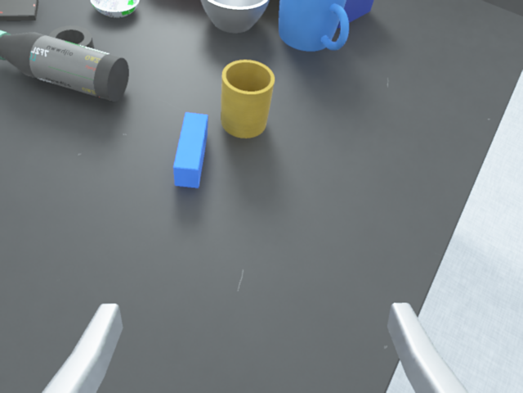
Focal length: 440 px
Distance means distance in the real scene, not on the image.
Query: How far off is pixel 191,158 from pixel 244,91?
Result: 8.4 cm
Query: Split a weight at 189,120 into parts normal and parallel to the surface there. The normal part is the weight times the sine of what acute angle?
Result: 90°
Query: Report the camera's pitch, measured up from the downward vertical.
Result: 37°
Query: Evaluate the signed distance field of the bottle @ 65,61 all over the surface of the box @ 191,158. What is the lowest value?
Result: 8.6 cm
